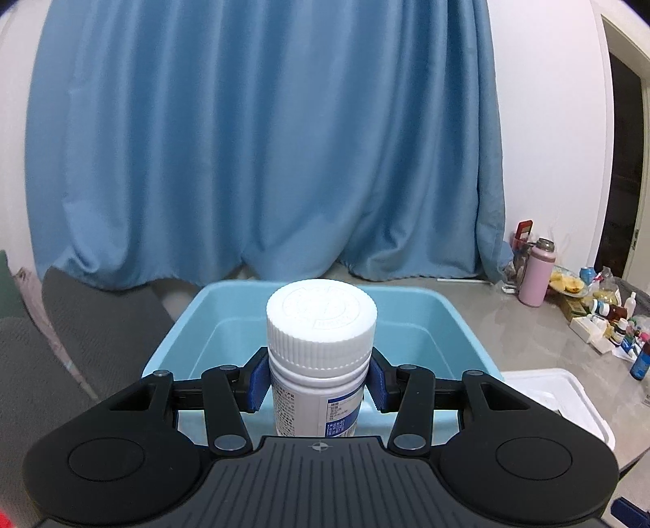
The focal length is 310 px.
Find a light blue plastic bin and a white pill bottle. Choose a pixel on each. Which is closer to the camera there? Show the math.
Light blue plastic bin: at (222, 329), depth ≈ 39.7 cm
White pill bottle: at (321, 323), depth ≈ 11.0 cm
Compare the depths: 11.0 < 39.7
Closer to the camera: white pill bottle
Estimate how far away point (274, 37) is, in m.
0.623
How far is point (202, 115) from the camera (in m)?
0.674
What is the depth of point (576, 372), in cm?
45.2
